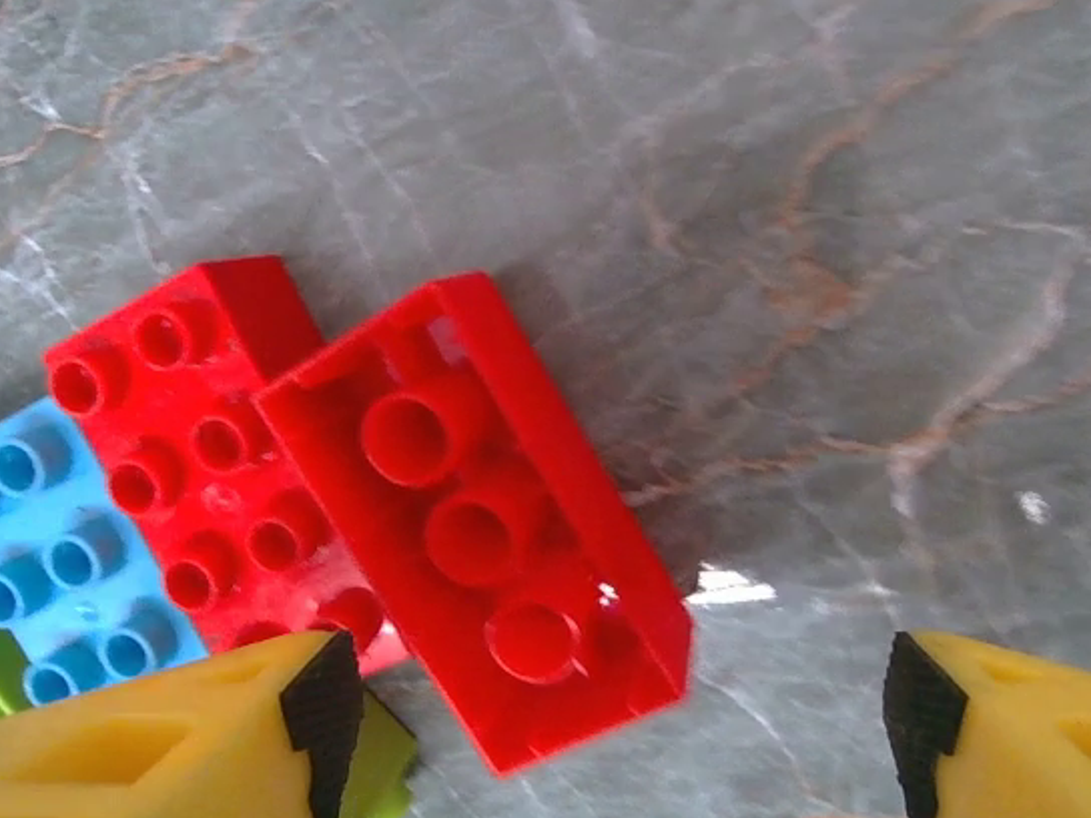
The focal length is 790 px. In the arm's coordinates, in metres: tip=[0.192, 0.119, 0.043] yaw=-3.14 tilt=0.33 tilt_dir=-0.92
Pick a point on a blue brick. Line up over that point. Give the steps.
Blue brick: pixel (63, 574)
Spot straight below the gripper: (640, 614)
Error right in the image ~ -0.087 m
Error up in the image ~ 0.000 m
Image right, in the arm's axes = (cos(yaw), sin(yaw)) = (cos(-3.14), sin(-3.14)) = (-1.000, -0.002)
Image up, in the arm's axes = (-sin(yaw), cos(yaw)) = (0.002, -1.000)
Move = error right * image right + error up * image up = -0.087 * (-1.000, -0.002) + 0.000 * (0.002, -1.000) = (0.087, 0.000) m
New position = tip + move = (0.192, 0.119) + (0.087, 0.000) = (0.279, 0.119) m
Distance to move = sqrt(0.087**2 + 0.000**2) = 0.087 m
Lined up before the move (within 0.02 m)? 0.087 >= 0.02, so no
